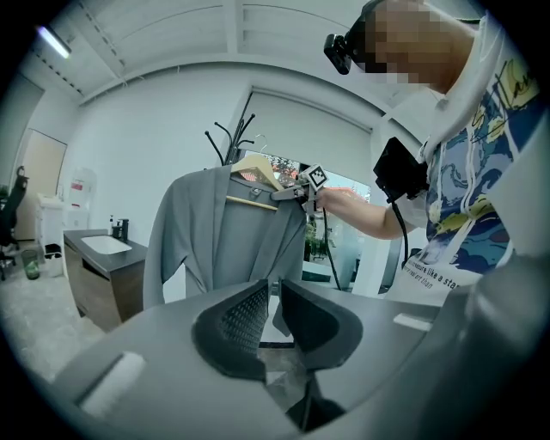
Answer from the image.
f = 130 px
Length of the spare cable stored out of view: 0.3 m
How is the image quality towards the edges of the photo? The view is bowed by a wide-angle lens and the corners are black.
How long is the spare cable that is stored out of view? 0.3 m
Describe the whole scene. The scene is a bright room with white walls, a sink set in a dark counter on the left and a black coat stand at the back. A grey garment hangs from a wooden hanger in the middle, and a person wearing a head-mounted device stands on the right with one arm reaching towards it. The dark jaws of a gripper fill the lower part of the view.
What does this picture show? A person in a patterned shirt is holding a hand-held device up to a grey garment on a wooden hanger, seen past dark gripper jaws.
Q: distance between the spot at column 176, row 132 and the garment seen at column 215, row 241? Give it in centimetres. approx. 121.3 cm
